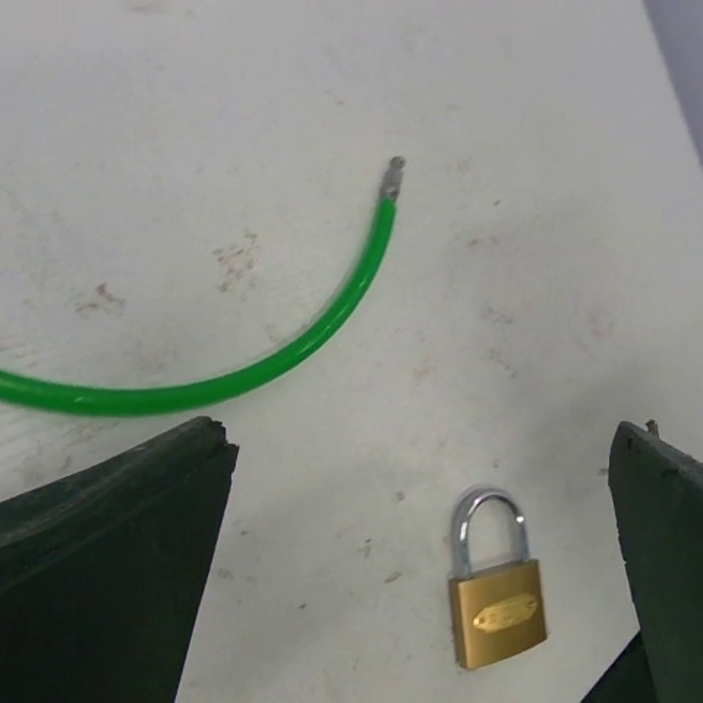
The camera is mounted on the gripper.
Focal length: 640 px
To hide the silver shackle, which half of the photo should you cover, the right or left?

right

Should a hand pushing the brass padlock toward the gripper rest on its right side, camera's view?

yes

